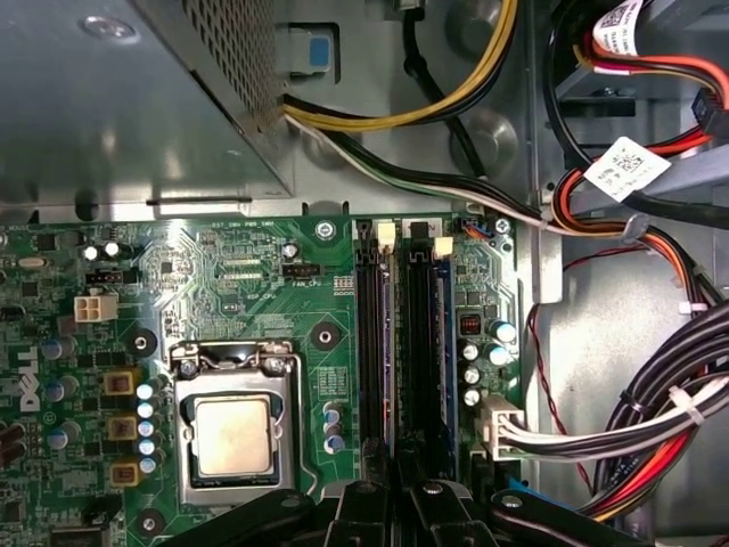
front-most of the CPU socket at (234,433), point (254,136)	point (254,136)
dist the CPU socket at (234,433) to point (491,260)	4.9in
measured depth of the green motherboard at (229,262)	7.2in
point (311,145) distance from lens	7.6in
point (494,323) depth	7.2in
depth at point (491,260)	7.3in
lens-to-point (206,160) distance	4.8in
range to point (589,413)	8.1in
